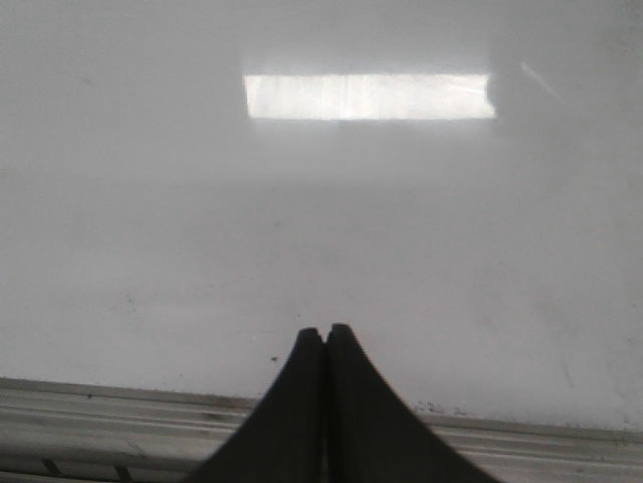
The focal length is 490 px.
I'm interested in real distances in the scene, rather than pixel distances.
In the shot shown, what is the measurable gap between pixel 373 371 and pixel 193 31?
0.138m

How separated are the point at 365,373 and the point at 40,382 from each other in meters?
0.133

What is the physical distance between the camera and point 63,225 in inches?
6.74

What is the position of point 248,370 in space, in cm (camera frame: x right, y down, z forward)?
(-2.6, 4.7, 16.8)

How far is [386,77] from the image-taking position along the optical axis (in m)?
0.167

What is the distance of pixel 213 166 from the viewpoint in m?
0.169

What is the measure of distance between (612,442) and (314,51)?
161mm

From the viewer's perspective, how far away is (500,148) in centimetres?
16.2

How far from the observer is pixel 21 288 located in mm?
171

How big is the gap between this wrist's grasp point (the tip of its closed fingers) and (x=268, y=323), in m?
0.054

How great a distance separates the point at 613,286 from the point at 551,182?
0.039 m

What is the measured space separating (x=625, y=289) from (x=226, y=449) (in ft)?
0.470

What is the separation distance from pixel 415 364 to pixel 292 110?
96mm

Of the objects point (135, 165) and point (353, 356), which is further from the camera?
point (135, 165)

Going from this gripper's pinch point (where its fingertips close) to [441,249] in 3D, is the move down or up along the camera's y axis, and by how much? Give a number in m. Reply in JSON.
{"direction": "up", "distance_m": 0.026}

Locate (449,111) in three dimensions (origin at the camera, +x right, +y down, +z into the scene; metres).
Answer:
(0.041, -0.040, 0.164)

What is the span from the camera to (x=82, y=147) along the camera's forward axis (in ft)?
0.564

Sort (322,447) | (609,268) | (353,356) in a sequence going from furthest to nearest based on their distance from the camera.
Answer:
(609,268) > (353,356) > (322,447)

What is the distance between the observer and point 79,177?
17.1 centimetres

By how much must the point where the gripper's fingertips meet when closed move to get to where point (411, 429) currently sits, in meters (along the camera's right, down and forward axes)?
(0.012, -0.003, -0.044)

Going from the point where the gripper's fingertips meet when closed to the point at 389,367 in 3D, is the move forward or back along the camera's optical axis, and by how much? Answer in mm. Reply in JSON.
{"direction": "forward", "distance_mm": 49}

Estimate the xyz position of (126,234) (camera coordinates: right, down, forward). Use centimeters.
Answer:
(-6.9, 0.1, 17.1)

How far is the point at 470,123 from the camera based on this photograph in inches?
6.42

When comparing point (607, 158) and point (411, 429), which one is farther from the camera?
point (607, 158)

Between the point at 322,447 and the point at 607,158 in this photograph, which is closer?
the point at 322,447

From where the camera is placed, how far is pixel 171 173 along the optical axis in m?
0.169

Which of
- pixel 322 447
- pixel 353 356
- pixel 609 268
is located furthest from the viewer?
pixel 609 268
